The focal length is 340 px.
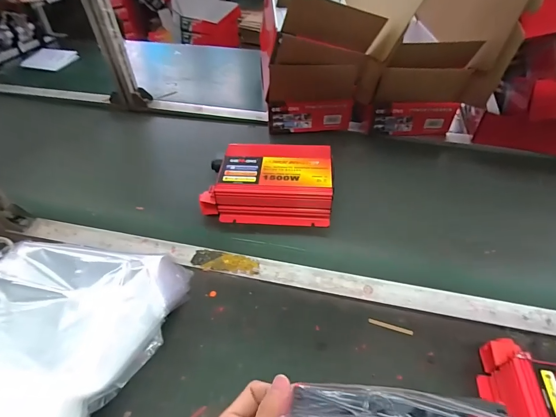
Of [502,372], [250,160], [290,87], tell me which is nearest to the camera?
[502,372]

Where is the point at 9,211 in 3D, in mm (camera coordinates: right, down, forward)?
(-479, 6, 598)

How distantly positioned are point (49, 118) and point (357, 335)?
0.772 metres

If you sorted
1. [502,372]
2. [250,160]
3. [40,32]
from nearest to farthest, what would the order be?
[502,372], [250,160], [40,32]

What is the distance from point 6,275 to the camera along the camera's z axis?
497mm

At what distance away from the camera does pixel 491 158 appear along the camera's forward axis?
0.763 meters

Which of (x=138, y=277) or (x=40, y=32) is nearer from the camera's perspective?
(x=138, y=277)

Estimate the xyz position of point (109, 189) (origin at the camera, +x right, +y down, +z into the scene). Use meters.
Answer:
(-0.443, -0.049, 0.882)

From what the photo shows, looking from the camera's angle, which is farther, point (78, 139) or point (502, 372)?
point (78, 139)

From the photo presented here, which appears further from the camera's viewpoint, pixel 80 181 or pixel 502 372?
pixel 80 181

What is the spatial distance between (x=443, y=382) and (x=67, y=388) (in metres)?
0.458

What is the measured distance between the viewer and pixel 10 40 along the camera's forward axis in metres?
1.160

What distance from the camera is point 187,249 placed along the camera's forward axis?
57.1 cm

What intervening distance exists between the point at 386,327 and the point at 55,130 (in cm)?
79.0

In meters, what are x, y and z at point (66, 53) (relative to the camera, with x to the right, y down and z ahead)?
(-0.720, -0.529, 1.144)

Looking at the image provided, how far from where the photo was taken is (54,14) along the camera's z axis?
4.147ft

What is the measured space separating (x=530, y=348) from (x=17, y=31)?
1642 millimetres

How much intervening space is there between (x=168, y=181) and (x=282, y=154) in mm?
474

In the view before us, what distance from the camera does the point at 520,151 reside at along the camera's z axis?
0.734 metres

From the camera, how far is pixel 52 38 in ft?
4.146

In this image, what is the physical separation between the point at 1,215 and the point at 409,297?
0.700 meters

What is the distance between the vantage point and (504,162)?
2.473ft

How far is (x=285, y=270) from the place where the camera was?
533mm
